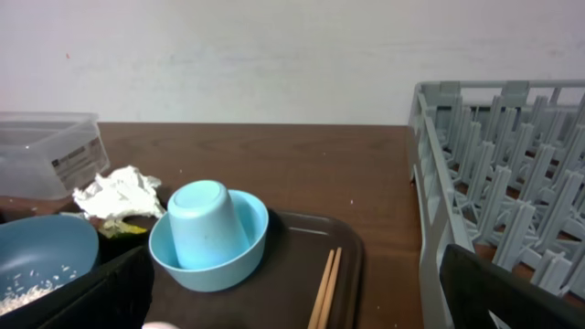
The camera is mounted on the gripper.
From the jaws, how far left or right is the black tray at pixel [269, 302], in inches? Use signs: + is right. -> -0.8
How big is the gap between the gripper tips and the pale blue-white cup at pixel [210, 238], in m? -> 0.189
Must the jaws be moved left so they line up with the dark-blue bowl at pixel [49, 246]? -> Yes.
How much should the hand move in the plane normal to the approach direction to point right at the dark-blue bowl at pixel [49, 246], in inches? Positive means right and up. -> [-11.1, -6.3]
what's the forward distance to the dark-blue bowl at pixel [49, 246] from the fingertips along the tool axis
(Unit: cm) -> 19.9
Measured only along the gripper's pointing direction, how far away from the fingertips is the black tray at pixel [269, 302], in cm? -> 12.4
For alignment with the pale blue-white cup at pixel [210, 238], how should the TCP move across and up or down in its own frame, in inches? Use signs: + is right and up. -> [-2.8, -4.0]
